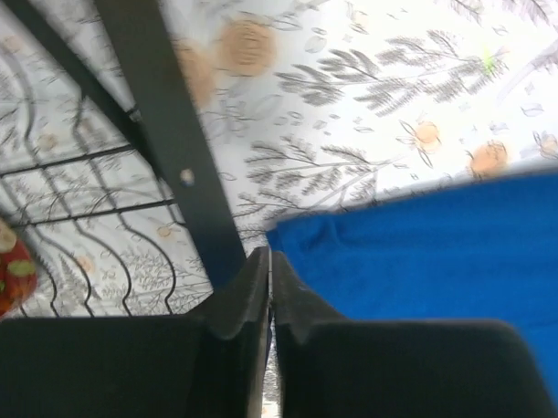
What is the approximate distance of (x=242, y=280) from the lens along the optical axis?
4.09 inches

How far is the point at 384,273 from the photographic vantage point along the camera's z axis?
243 millimetres

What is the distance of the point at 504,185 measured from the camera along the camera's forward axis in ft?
0.668

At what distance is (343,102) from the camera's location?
0.615ft

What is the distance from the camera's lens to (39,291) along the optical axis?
0.279 metres

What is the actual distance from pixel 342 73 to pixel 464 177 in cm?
9.1

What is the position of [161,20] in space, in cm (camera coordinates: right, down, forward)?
(-5.1, -8.1, 15.3)

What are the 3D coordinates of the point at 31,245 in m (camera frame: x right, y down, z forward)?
(-0.180, 0.027, 0.254)

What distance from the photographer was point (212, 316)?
3.06 inches

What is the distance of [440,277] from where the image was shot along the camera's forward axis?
0.794ft

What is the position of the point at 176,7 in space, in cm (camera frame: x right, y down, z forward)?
(-4.9, -9.7, 17.1)

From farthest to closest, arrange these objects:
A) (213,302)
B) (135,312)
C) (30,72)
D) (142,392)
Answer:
1. (135,312)
2. (30,72)
3. (213,302)
4. (142,392)

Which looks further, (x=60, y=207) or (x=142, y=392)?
(x=60, y=207)

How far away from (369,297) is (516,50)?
6.62 inches

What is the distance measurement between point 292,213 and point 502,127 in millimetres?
123

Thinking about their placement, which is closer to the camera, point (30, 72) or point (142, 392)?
point (142, 392)

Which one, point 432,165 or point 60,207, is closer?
point 432,165

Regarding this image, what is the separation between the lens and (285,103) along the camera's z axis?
0.190 metres

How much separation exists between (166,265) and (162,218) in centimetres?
4.0

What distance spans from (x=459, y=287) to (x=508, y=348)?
0.239 metres

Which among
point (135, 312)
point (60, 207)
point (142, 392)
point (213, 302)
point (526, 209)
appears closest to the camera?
point (142, 392)

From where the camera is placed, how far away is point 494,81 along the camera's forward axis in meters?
0.176

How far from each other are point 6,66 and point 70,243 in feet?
0.388
